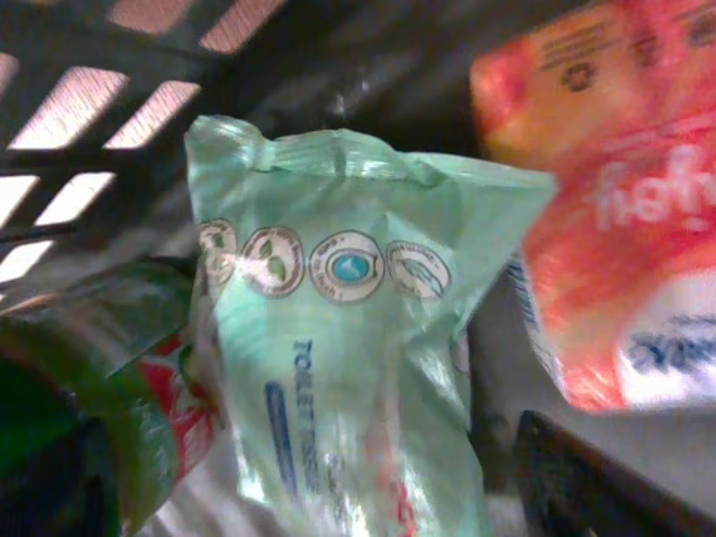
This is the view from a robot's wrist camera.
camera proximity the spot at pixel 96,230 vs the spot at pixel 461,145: spot at pixel 461,145
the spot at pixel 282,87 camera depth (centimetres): 12.9
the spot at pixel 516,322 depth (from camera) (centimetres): 13.3
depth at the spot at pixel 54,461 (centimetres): 7.1
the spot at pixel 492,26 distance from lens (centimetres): 11.0
